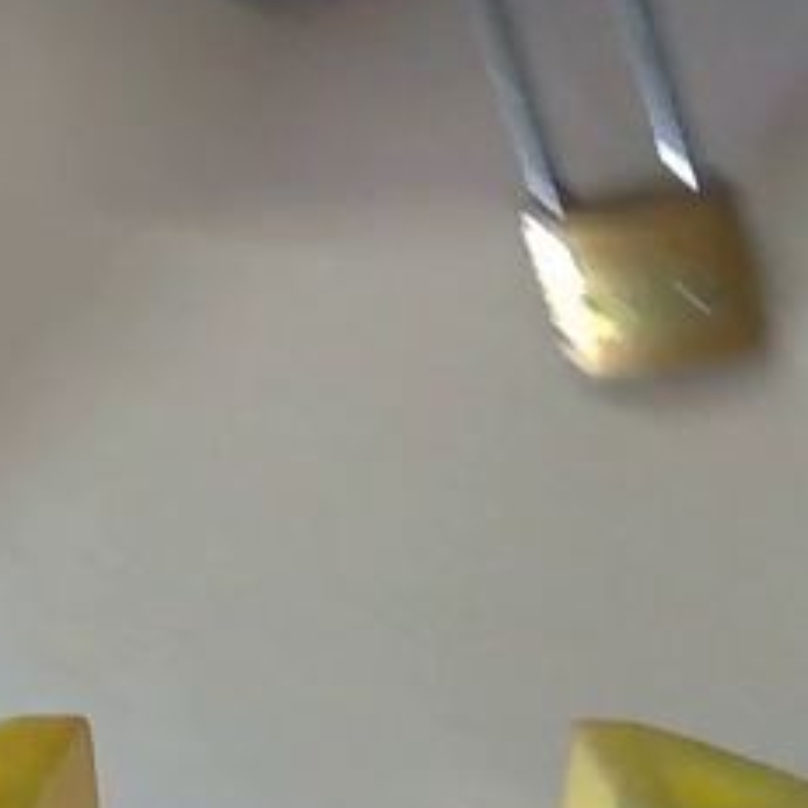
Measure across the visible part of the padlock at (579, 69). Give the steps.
True size: about 2.8 cm
Edges: (497, 95), (661, 44)
Apparent size = sqrt((661 - 497)^2 + (95 - 44)^2) = 172 px
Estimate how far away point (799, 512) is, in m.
0.196
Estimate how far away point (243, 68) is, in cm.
26.2
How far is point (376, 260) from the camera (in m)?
0.241
